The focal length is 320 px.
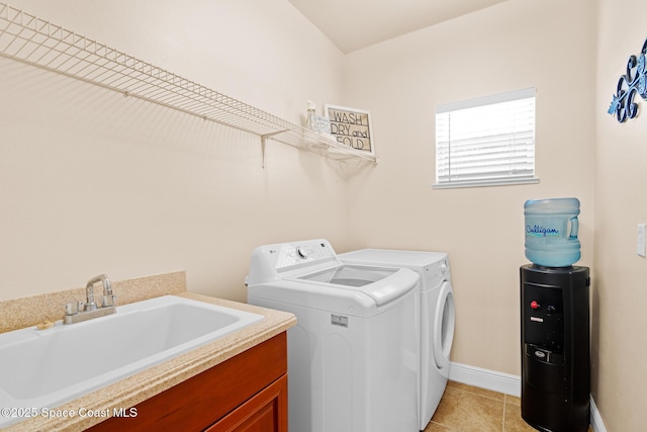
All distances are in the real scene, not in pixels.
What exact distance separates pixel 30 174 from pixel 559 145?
2.63m

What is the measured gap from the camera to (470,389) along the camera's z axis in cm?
222

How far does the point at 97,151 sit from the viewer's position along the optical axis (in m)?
1.16

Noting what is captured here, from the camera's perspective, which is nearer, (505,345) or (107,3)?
(107,3)

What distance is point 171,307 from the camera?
3.95 ft

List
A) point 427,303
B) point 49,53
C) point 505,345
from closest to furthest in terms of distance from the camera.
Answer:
point 49,53
point 427,303
point 505,345

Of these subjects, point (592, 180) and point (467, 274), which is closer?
point (592, 180)

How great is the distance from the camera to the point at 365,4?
7.12 ft

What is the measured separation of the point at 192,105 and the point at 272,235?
2.80 feet

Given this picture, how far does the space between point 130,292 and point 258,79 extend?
1.33 metres

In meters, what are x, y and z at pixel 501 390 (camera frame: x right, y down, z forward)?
(1.22, 1.18, 2.16)

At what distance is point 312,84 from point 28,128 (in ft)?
5.83

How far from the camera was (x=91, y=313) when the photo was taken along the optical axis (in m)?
1.00

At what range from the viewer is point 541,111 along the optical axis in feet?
6.70

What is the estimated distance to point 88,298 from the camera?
1.02 metres

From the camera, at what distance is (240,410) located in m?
0.90

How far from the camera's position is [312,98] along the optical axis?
2387 mm

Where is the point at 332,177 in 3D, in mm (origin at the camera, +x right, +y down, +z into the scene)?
(71, -317, 2619)

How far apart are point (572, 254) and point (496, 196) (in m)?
0.56

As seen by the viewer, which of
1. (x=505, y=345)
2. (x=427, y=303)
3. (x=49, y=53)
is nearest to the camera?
(x=49, y=53)

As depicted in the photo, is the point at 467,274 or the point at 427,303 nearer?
the point at 427,303

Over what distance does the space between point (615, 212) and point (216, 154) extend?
1.94m

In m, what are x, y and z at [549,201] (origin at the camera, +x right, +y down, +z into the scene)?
(1.35, -0.08, 1.90)
